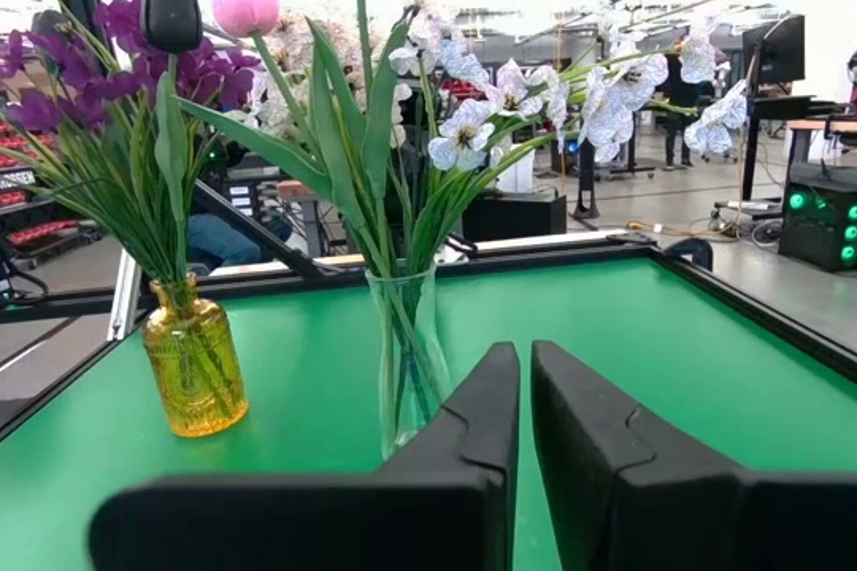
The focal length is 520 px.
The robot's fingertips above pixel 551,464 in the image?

Yes.

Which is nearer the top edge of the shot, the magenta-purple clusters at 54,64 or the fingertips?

The magenta-purple clusters at 54,64.

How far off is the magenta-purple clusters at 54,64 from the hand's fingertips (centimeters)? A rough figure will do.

About 41 centimetres.

